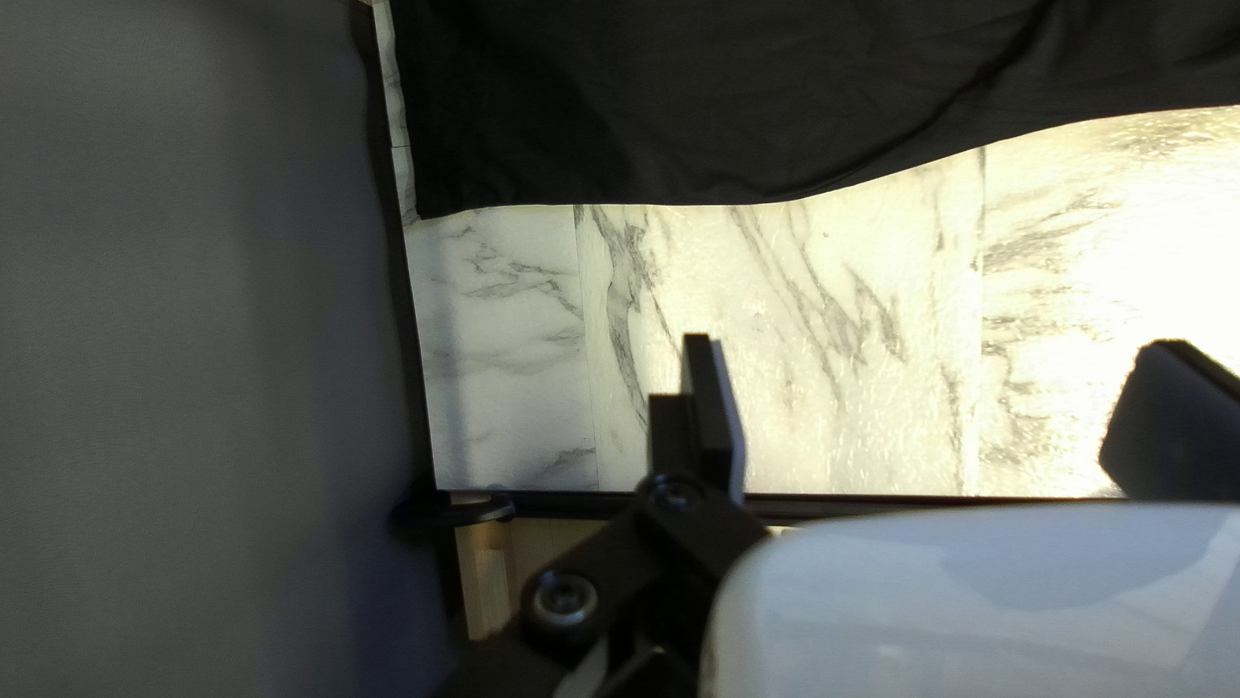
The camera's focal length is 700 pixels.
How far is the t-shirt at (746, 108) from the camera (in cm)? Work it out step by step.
Physical size: about 56.1 cm
Edge pixels: (407, 108), (1178, 108)
Apparent size = 1178 - 407 = 771 px
Depth = focal length * physical size / apparent size = 700 * 56.1 / 771 = 50.9 cm
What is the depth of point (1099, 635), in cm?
6.4
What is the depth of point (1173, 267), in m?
0.480
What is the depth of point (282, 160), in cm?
50.6
